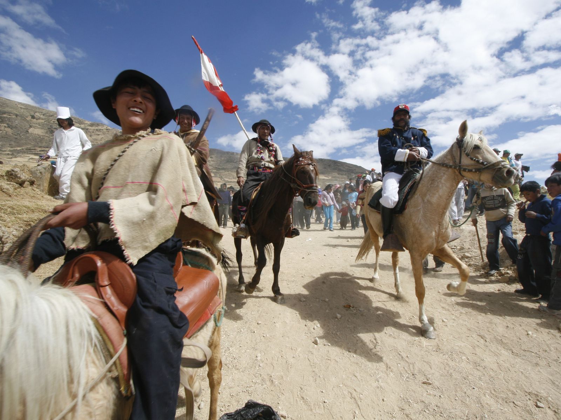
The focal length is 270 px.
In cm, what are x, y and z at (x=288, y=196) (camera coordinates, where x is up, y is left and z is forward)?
(23, -14, 443)

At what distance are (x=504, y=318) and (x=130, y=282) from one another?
498 centimetres

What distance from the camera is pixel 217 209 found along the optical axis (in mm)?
5576

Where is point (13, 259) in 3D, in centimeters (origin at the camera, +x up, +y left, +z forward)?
(-21, 116, 122)

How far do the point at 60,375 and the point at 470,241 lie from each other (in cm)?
933

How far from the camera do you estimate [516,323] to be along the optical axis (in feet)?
12.1

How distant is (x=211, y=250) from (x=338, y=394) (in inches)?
79.0

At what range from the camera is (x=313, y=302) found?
4.53m

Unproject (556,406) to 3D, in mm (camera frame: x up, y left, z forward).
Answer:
(-1832, -2568, 2343)

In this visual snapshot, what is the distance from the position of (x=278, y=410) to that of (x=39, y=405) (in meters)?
2.12

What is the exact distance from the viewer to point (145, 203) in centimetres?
140

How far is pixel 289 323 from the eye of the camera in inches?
154

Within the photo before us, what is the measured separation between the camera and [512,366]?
287 cm

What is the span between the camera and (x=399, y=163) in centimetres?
456

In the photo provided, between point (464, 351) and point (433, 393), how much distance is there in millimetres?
930

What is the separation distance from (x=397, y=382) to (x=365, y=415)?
1.90 ft

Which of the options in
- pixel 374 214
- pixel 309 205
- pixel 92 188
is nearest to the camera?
pixel 92 188

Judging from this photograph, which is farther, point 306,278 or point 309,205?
point 306,278

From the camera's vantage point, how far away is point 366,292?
193 inches

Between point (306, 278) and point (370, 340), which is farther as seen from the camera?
point (306, 278)

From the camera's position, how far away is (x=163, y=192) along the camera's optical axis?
4.78ft

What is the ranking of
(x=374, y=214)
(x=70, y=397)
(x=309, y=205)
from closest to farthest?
(x=70, y=397) → (x=309, y=205) → (x=374, y=214)

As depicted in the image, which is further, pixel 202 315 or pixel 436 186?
pixel 436 186
